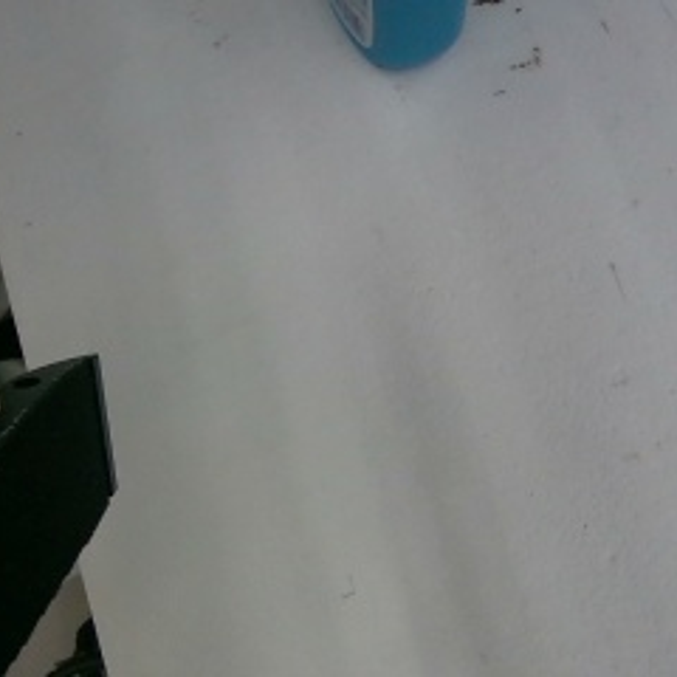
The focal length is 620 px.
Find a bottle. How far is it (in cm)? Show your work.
Position in the image: (399, 29)
Endpoints: (348, 35), (458, 35)
Apparent span = 458 - 348 = 110 px
True span ~ 4.4 cm
Distance from the camera = focal length * true span / apparent span = 620 * 4.4 / 110 = 24.8 cm
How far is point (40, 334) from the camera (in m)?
0.258
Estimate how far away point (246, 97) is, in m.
0.263
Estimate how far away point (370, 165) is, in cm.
25.3
